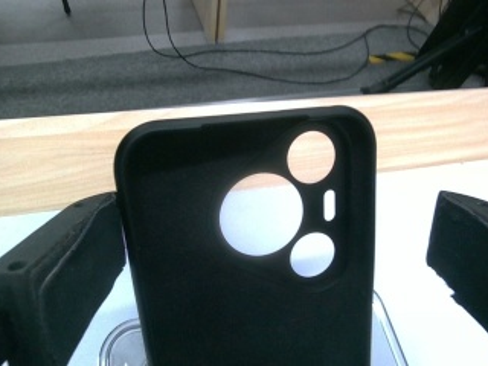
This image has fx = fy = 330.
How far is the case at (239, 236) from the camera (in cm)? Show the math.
Actual span ≈ 7.0 cm
Opposite edges: (125, 236), (374, 236)
Apparent span = 374 - 125 = 249 px
Distance from the camera = focal length × actual span / apparent span = 330 × 7.0 / 249 = 9.3 cm
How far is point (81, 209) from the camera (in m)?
0.08
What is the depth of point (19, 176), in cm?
23.5
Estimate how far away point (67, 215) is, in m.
0.08
